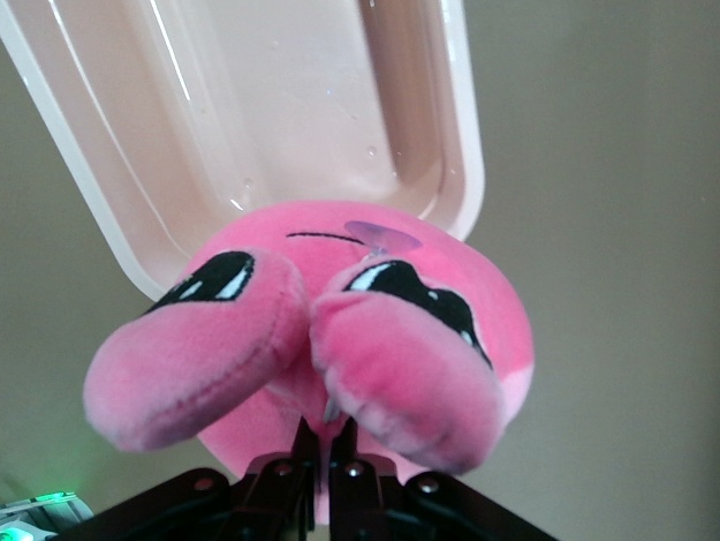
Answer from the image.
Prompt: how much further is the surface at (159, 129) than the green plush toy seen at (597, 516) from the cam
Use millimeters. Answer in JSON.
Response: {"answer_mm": null}

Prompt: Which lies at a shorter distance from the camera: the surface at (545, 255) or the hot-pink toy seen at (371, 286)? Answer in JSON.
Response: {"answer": "hot-pink toy seen at (371, 286)"}

